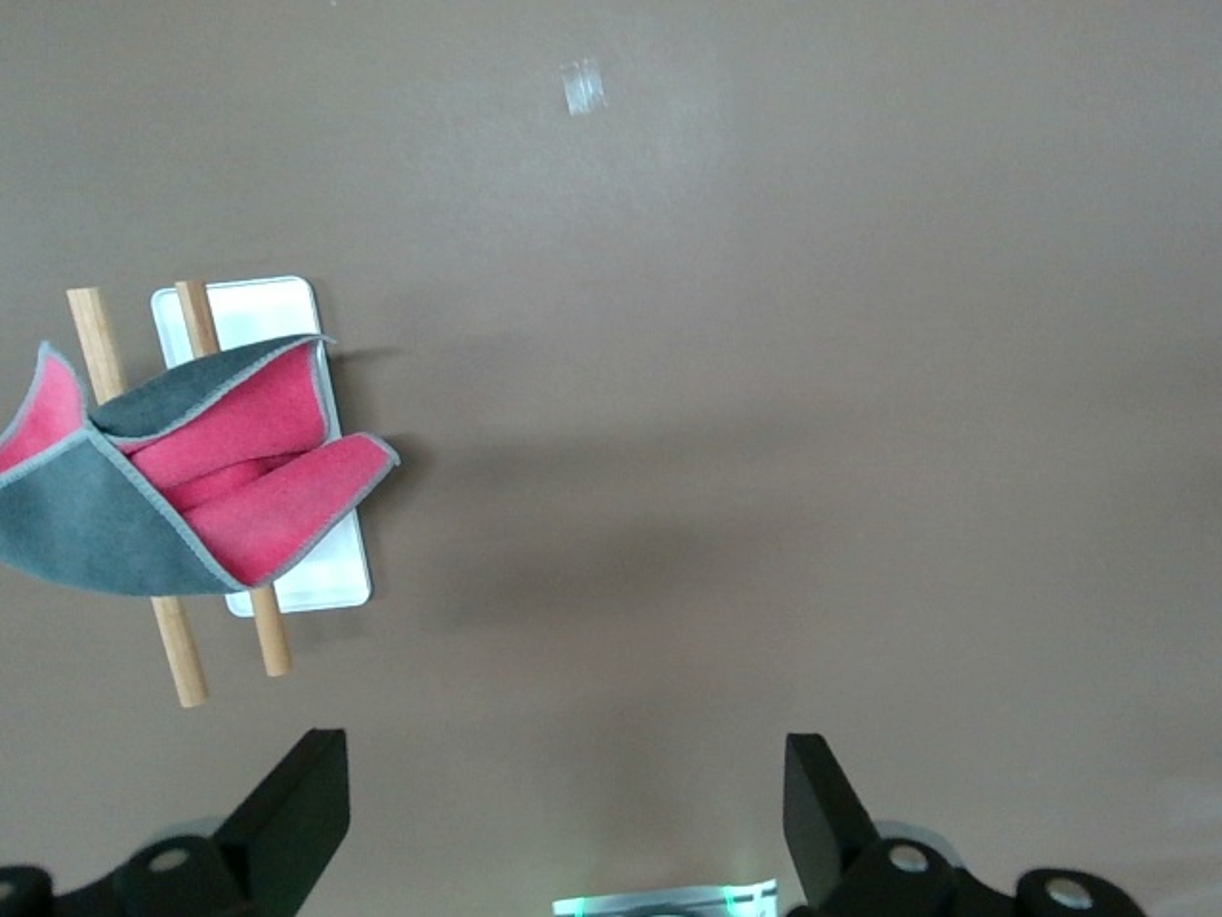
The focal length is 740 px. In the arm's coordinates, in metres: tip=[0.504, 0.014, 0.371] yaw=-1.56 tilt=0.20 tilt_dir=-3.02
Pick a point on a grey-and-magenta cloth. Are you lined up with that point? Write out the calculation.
Grey-and-magenta cloth: pixel (197, 486)
Where the gripper would land: (589, 403)
Gap right in the image ~ -0.213 m
Gap up in the image ~ -0.014 m
Image right, in the arm's axes = (cos(yaw), sin(yaw)) = (cos(-1.56), sin(-1.56)) = (0.011, -1.000)
Image up, in the arm's axes = (-sin(yaw), cos(yaw)) = (1.000, 0.011)
Move = gap right * image right + gap up * image up = -0.213 * (0.011, -1.000) + (-0.014) * (1.000, 0.011) = (-0.016, 0.213) m
Goal = tip + move = (0.504, 0.014) + (-0.016, 0.213) = (0.488, 0.227) m
Distance to move = sqrt((-0.016)**2 + 0.213**2) = 0.214 m
Lined up (within 0.02 m)? 0.214 >= 0.02, so no
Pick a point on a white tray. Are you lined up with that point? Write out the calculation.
White tray: pixel (252, 310)
Where the gripper would land: (589, 403)
Gap right in the image ~ -0.223 m
Gap up in the image ~ 0.070 m
Image right, in the arm's axes = (cos(yaw), sin(yaw)) = (cos(-1.56), sin(-1.56)) = (0.011, -1.000)
Image up, in the arm's axes = (-sin(yaw), cos(yaw)) = (1.000, 0.011)
Move = gap right * image right + gap up * image up = -0.223 * (0.011, -1.000) + 0.070 * (1.000, 0.011) = (0.068, 0.224) m
Goal = tip + move = (0.504, 0.014) + (0.068, 0.224) = (0.572, 0.238) m
Distance to move = sqrt(0.068**2 + 0.224**2) = 0.234 m
Lined up (within 0.02 m)? 0.234 >= 0.02, so no
